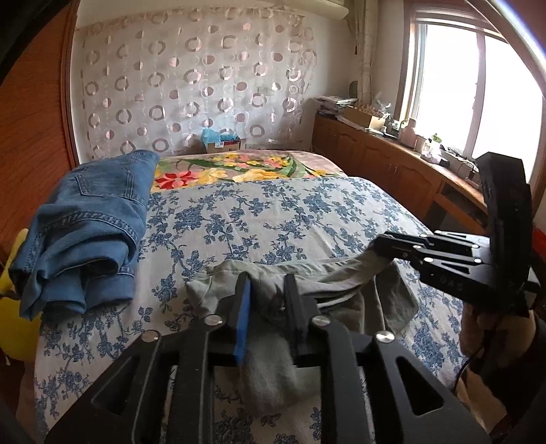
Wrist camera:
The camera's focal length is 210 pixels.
Q1. What's the 3D distance point (344, 129) to point (247, 172)?
A1. 3.6 feet

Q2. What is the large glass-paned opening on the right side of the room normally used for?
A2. Letting in daylight and air

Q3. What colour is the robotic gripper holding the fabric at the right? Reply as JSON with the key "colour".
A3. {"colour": "black"}

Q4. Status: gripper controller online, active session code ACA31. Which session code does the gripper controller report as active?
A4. The active session code is ACA31.

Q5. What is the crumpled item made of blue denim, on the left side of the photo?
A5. It is a piece of denim clothing, such as a pair of jeans.

Q6. Give the 3D distance separating point (341, 135) and the bed at (273, 222).
A6. 5.5 feet

